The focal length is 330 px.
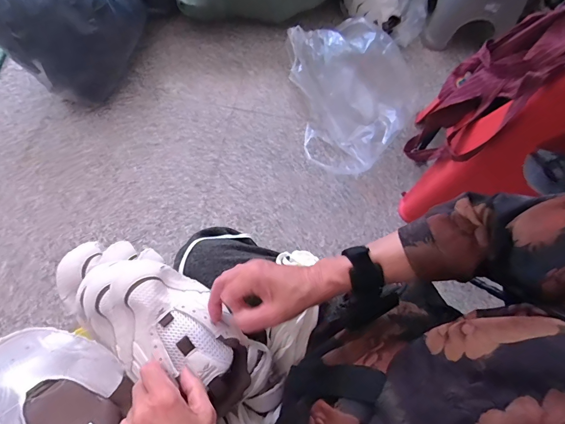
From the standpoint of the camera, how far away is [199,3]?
1.078 m

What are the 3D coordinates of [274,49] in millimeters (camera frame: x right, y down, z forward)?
(-32, -608, 1240)

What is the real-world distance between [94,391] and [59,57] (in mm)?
928

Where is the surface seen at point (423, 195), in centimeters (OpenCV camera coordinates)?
(39.1, -4.6, 94.7)

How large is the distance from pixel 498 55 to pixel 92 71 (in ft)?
3.545

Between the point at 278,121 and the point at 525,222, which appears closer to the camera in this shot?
the point at 525,222

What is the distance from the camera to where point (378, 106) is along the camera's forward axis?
42.60 inches

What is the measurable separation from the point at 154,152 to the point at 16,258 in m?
0.479

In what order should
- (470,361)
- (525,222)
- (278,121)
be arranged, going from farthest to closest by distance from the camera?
(278,121) → (525,222) → (470,361)

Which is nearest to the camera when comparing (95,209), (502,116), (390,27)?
(502,116)

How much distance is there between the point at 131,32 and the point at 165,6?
19.5 centimetres

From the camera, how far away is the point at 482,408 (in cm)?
22.1

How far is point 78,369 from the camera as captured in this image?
41.3 centimetres

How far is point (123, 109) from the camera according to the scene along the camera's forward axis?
3.597 ft

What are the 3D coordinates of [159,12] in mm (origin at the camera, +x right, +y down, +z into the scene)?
(-452, -729, 1195)

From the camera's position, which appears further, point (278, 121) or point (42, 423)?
point (278, 121)

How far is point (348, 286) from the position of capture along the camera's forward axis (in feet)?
1.223

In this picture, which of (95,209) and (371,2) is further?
(371,2)

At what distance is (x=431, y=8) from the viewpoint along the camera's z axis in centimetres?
136.4

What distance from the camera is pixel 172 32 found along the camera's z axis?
1221 mm

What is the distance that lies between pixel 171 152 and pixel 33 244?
1.527ft

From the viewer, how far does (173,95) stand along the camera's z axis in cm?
112.2

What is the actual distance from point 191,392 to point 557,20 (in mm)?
1032
